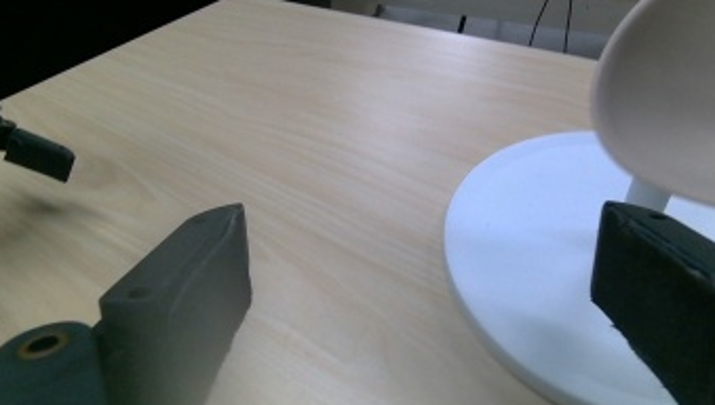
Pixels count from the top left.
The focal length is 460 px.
<question>Please report the distance between the lens and the point at (x=249, y=161). Measure in millimeters. Number only.</question>
<answer>365</answer>
<question>whats closer to the camera the point at (x=152, y=106) or the point at (x=473, y=1)</question>
<answer>point at (x=152, y=106)</answer>
<question>Depth-wise, which is further back, the point at (x=32, y=271) or the point at (x=583, y=397)?</question>
<answer>point at (x=32, y=271)</answer>
<question>Find the depth of the point at (x=342, y=351). Measure in millimeters. Number only.</question>
<answer>235</answer>
